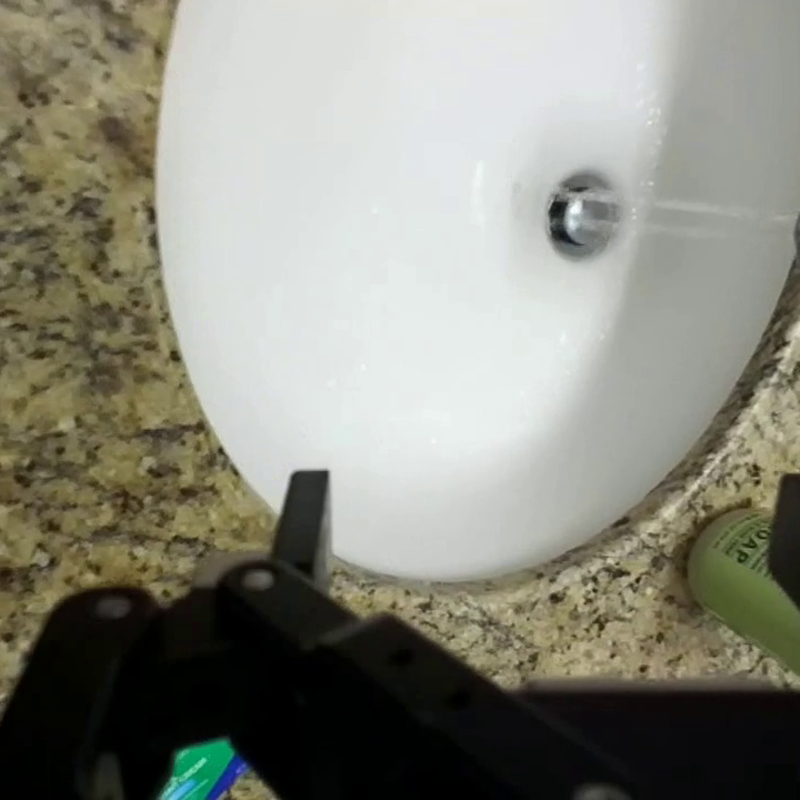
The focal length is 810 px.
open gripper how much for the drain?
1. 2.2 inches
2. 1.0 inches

1

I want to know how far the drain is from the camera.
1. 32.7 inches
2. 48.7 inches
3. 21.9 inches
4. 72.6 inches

3

